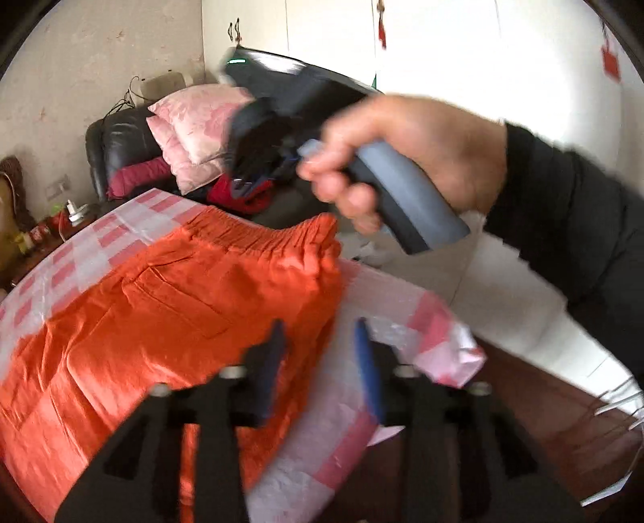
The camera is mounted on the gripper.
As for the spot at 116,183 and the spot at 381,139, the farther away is the spot at 116,183.
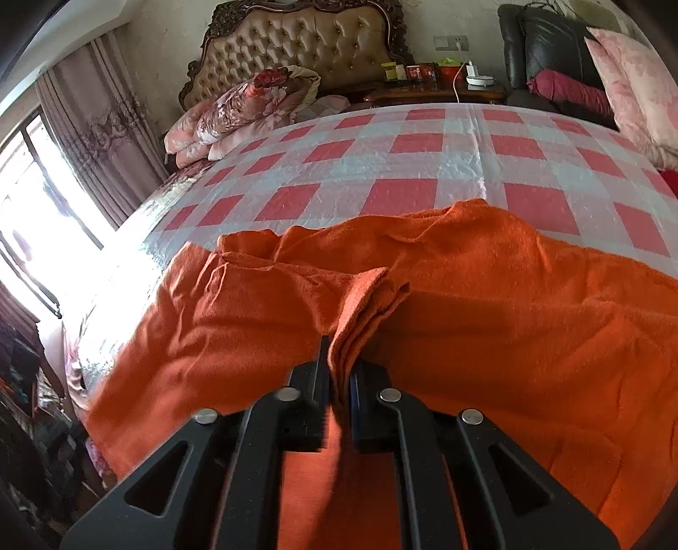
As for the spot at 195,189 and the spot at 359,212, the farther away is the spot at 195,189.
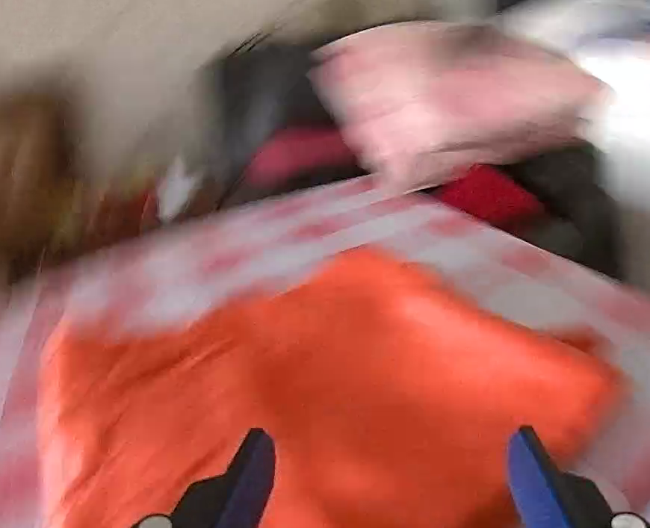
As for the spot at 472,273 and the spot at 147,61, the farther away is the spot at 147,61.
